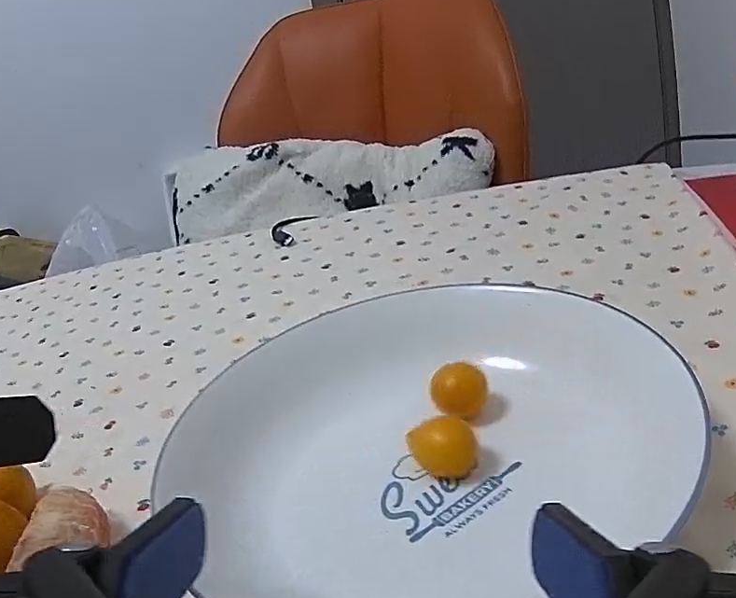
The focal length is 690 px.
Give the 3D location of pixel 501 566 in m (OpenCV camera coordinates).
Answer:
(0.046, 0.091, 0.223)

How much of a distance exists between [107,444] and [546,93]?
1599 mm

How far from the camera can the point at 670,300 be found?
360mm

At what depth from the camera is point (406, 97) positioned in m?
0.970

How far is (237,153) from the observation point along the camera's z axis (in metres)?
0.963

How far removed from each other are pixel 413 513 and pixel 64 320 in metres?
0.376

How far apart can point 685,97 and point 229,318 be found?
5.130 ft

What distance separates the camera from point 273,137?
1.015 m

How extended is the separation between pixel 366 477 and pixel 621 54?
1669mm

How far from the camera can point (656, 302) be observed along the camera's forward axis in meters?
0.361

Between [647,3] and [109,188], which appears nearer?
[647,3]

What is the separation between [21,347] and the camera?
1.611ft

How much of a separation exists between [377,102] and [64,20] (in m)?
1.144

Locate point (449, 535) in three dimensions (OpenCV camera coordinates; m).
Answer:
(0.030, 0.086, 0.242)

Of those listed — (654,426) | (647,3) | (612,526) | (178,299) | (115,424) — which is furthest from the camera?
(647,3)

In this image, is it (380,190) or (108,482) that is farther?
(380,190)

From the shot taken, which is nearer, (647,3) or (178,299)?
(178,299)

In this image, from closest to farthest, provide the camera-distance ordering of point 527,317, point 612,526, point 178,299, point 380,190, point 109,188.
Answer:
point 612,526 → point 527,317 → point 178,299 → point 380,190 → point 109,188

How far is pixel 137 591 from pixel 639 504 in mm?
173

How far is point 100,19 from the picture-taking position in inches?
64.70

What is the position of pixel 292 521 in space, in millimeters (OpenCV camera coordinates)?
(-30, 87, 265)

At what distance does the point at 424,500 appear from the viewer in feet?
0.852

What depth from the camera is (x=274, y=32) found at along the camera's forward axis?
3.397ft
